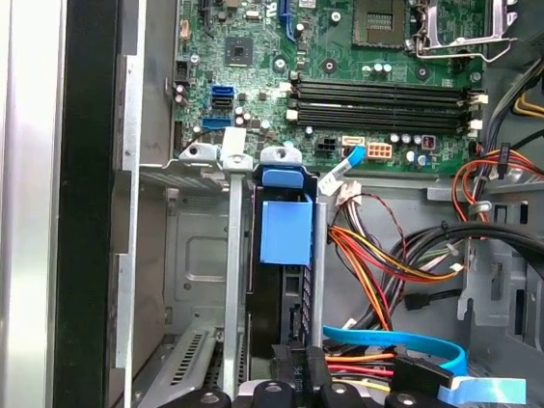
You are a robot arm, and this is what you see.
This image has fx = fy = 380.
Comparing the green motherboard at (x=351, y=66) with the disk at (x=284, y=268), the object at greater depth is the green motherboard.
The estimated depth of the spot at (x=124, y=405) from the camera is 144 millimeters.
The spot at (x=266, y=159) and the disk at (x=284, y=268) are 46 millimeters apart.
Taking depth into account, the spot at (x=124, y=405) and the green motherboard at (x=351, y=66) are 271 millimeters apart.
